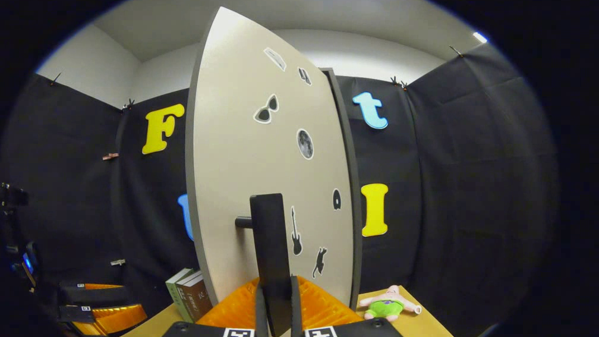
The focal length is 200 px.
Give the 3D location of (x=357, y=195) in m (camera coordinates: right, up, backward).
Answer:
(0.116, -0.059, -0.362)

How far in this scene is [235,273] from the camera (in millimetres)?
115

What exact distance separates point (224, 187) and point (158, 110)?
1.027 meters

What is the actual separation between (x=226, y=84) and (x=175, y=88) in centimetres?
111.7

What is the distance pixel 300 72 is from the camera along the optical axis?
295 millimetres

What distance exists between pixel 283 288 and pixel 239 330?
0.211ft

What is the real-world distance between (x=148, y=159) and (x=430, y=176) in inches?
57.30

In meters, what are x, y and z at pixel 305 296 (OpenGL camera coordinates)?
(0.007, -0.093, -0.097)

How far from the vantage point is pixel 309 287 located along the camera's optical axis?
111mm

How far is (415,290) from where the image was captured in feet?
2.433

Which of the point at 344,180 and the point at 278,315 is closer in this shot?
the point at 278,315

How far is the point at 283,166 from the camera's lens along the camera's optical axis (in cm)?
19.6

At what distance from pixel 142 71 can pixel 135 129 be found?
0.723 m

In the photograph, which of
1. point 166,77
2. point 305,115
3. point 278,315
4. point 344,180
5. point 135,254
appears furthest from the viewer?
point 166,77

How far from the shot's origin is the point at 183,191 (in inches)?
28.31

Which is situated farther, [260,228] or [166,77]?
[166,77]

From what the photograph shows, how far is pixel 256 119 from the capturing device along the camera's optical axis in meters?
0.175

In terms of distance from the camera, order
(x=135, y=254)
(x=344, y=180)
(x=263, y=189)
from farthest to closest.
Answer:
(x=135, y=254) → (x=344, y=180) → (x=263, y=189)

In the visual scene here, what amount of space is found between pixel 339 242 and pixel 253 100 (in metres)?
0.267

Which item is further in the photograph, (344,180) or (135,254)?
(135,254)

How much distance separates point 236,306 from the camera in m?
0.081

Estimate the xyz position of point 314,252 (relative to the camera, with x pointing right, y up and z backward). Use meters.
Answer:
(0.022, -0.119, -0.219)

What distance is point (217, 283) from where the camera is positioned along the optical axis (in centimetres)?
9.7
